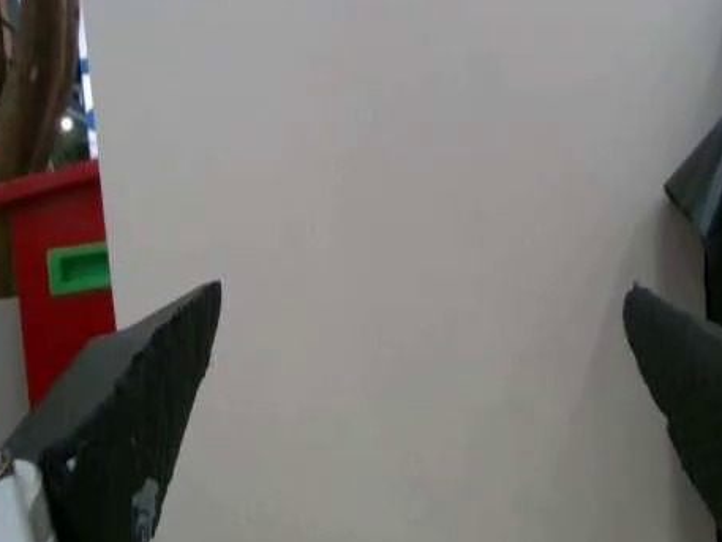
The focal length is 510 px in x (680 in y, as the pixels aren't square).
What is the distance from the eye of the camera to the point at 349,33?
44.9 centimetres

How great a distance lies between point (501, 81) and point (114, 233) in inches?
13.68

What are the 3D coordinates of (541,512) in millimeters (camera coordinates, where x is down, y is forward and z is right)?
(161, 442, 161)

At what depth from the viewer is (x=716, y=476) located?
0.088 meters

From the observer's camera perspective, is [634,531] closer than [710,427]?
No

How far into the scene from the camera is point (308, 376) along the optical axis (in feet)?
1.459

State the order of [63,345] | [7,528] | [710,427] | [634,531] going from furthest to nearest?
[63,345] > [634,531] > [710,427] > [7,528]

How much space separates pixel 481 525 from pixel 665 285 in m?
0.230

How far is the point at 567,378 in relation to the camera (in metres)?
0.444

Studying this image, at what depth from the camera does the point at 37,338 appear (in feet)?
1.932

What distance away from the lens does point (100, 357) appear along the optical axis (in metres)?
0.094

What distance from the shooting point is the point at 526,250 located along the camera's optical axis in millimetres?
446

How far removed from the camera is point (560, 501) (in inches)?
17.42

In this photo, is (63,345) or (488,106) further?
(63,345)

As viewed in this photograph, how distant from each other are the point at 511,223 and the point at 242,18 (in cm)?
26.7

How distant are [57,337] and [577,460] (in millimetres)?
559

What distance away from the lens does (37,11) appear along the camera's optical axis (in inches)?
29.95

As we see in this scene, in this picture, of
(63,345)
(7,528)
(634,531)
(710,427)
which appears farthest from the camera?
(63,345)

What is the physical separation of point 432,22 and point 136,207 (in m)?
0.280

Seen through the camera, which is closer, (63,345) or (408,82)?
(408,82)

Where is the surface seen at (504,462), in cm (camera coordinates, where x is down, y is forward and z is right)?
(12.7, 44.3, 12.8)

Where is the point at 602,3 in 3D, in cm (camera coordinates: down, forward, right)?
(-17.5, 44.9, 21.3)

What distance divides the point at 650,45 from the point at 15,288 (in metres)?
0.844
